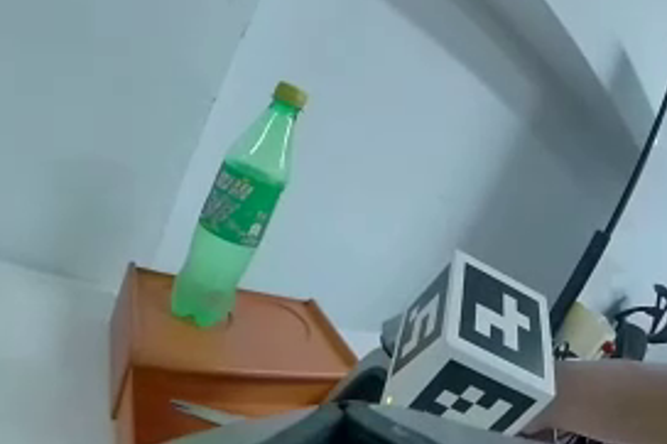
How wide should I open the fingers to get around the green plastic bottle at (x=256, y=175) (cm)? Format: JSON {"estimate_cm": 5.5}
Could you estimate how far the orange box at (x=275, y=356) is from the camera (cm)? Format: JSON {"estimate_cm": 35.7}
